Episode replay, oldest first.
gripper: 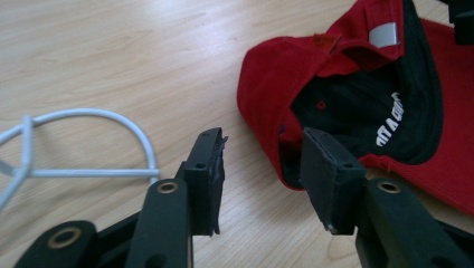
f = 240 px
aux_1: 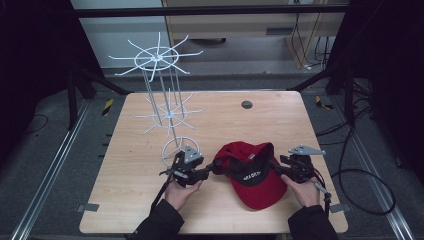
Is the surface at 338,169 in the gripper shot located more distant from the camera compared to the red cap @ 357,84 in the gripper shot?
No.

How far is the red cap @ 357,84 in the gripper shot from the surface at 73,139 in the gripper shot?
0.234m.

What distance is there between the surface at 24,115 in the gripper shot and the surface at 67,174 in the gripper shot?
0.093m.

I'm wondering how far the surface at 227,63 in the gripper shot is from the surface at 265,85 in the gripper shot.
0.108m.

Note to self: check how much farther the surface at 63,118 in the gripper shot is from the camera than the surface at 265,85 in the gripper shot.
0.047m.

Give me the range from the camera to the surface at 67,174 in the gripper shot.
0.150m.

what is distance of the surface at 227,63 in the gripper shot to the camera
0.246m.

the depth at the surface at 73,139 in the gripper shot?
0.187m.

